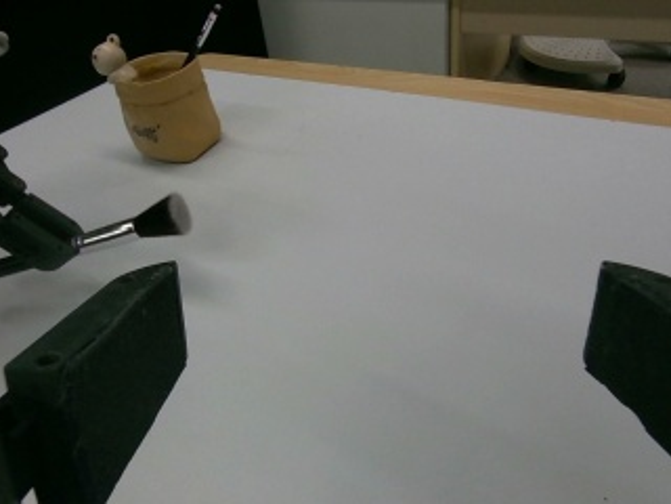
Query: Guess how far the spot at pixel (x=279, y=393) is from the lens.
Result: 226 millimeters.
Query: Find the depth of the spot at pixel (x=139, y=185).
Result: 401 millimeters.
Query: How far away from the viewer does the spot at pixel (x=292, y=288) sit?
Result: 278 millimeters.
Query: Need depth of the pouch at pixel (x=166, y=116) from the camera.
Result: 386 millimeters.
Query: How far is the spot at pixel (x=143, y=242) from me, looking through this camera?
Result: 337 millimeters.
